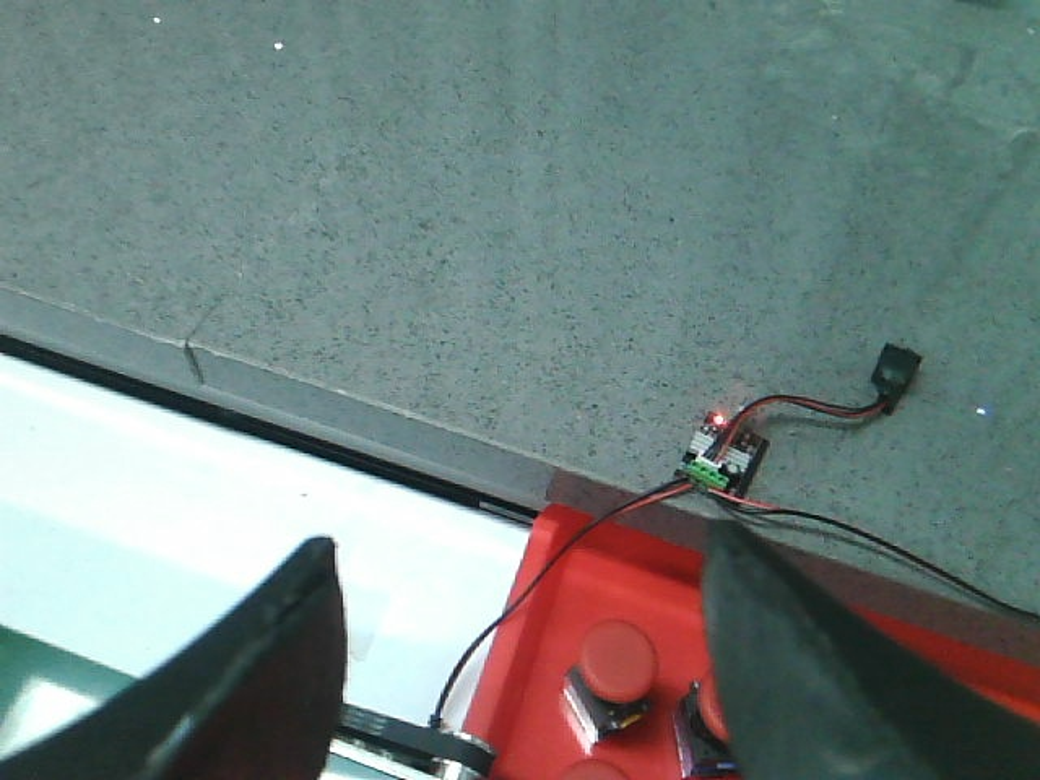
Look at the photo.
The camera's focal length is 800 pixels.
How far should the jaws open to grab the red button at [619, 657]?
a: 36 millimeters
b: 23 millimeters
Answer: a: 36 millimeters
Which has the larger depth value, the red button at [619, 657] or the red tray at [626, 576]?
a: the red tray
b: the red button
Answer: a: the red tray
